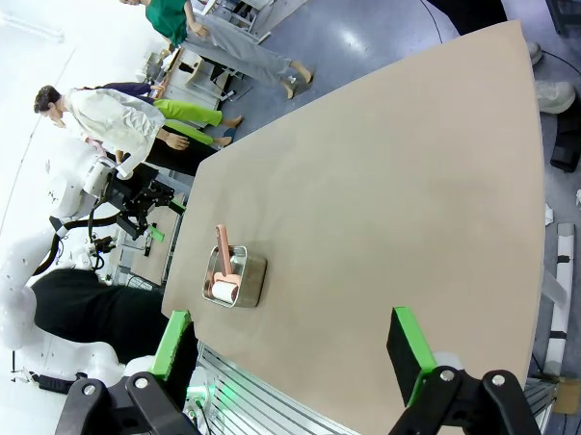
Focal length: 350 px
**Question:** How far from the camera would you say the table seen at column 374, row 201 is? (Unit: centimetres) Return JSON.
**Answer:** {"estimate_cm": 51.6}

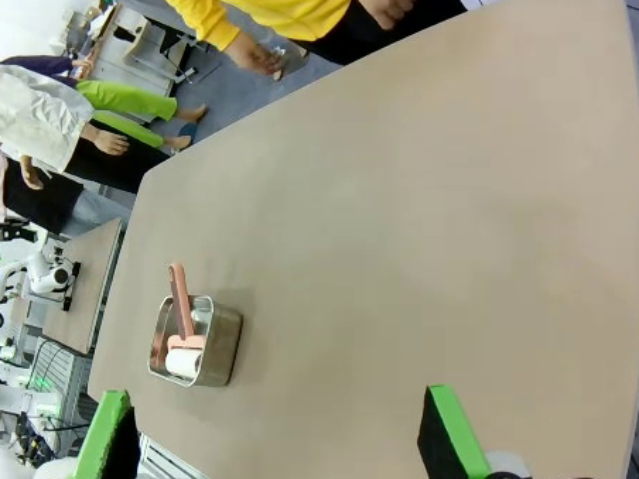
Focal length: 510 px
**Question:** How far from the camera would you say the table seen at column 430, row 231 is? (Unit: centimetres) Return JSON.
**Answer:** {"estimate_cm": 49.4}

